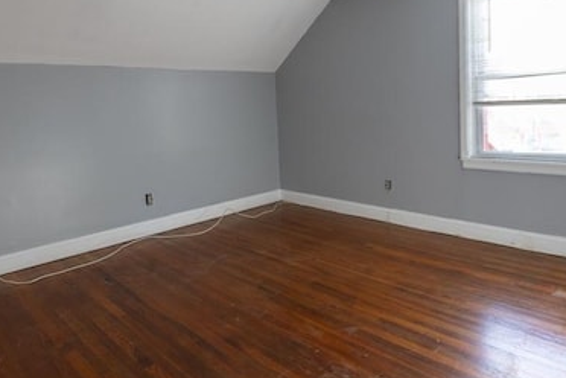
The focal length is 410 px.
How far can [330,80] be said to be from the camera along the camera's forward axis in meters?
4.50

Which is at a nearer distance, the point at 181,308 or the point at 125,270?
the point at 181,308

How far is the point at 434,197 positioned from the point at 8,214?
143 inches

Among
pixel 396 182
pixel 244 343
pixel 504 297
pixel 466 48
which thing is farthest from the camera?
pixel 396 182

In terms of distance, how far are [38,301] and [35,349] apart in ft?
2.00

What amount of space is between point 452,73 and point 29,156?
11.9 ft

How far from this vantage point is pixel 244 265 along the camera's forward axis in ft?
10.8

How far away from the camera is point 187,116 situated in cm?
426

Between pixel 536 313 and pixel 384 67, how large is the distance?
2.36 metres

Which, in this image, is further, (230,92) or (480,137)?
(230,92)

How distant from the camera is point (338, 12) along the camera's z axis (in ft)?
14.0

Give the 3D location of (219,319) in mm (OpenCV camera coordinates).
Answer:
(-386, 744, 2500)

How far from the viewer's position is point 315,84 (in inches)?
183

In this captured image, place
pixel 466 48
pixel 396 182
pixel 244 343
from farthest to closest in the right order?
pixel 396 182 > pixel 466 48 > pixel 244 343

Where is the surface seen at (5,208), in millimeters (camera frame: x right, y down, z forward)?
(-2184, 154, 3020)

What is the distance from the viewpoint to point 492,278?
309 cm

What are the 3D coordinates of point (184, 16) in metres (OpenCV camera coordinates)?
(-0.89, -1.55, 3.46)

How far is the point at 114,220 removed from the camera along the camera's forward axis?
3.75 metres

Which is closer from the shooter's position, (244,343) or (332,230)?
(244,343)

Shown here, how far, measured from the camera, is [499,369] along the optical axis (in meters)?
2.15

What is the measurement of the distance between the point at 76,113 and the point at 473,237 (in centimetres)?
358

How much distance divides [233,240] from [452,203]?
1.96 m

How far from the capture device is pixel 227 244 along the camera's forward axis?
3753 mm
